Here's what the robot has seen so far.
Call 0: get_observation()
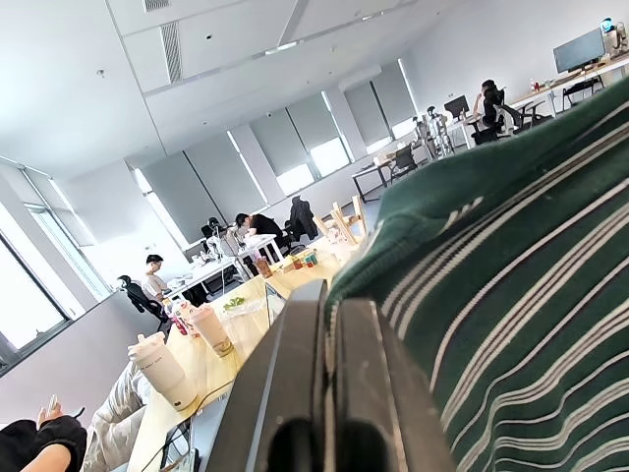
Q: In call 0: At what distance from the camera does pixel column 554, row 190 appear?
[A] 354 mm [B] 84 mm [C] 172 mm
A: B
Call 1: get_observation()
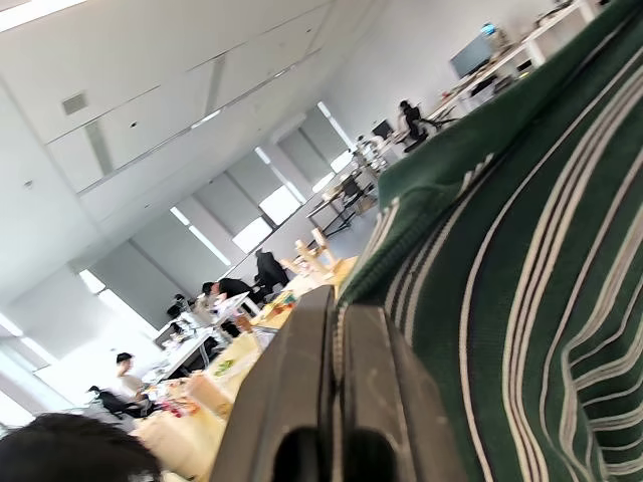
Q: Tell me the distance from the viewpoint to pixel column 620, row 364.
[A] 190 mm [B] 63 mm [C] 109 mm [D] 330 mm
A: C
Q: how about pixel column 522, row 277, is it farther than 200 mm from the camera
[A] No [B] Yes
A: A
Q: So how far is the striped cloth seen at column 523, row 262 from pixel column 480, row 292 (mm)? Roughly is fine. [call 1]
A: 16 mm
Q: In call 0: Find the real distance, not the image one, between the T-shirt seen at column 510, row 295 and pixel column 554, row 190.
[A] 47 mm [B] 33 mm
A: B
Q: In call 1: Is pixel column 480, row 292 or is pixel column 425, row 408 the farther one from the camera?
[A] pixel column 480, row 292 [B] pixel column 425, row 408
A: A
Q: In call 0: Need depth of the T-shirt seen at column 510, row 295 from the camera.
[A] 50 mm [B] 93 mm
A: B
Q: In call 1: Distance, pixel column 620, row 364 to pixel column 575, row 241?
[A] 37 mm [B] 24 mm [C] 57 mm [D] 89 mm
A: C
